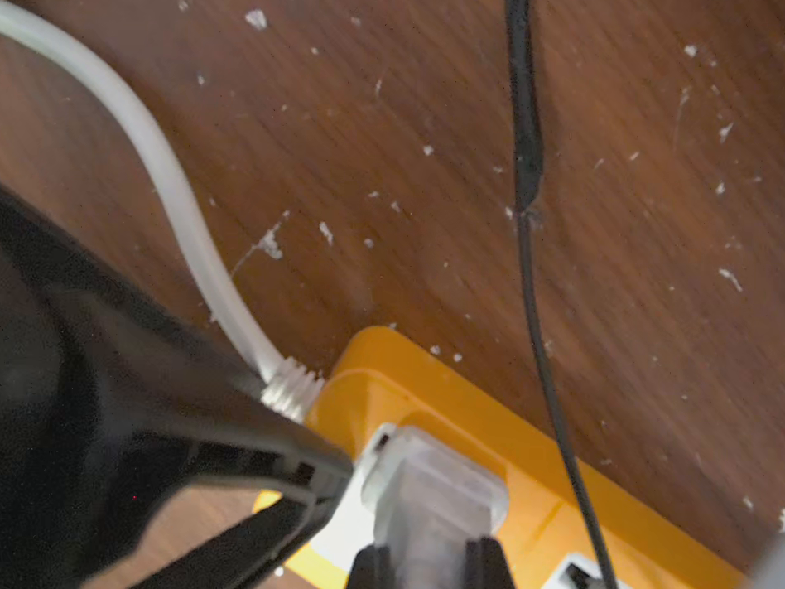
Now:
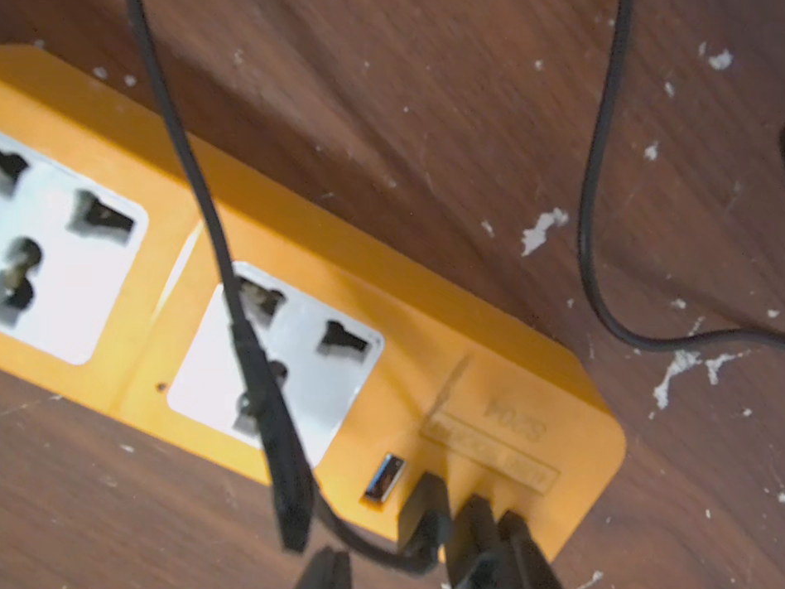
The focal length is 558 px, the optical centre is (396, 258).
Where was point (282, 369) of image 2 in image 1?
out of view
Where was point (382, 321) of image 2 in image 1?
out of view
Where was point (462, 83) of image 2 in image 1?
[738, 379]
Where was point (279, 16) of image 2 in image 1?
[587, 316]
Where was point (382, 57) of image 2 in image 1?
[670, 354]
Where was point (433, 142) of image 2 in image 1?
[707, 425]
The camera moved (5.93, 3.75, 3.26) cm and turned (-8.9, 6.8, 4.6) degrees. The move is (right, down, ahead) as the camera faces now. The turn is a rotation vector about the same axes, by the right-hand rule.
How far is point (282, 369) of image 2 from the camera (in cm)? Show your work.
Same point in image 1: out of view, so can't triangulate
Depth ~ 11.5 cm
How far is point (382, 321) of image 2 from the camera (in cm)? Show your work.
Same point in image 1: out of view, so can't triangulate
Depth ~ 11.2 cm
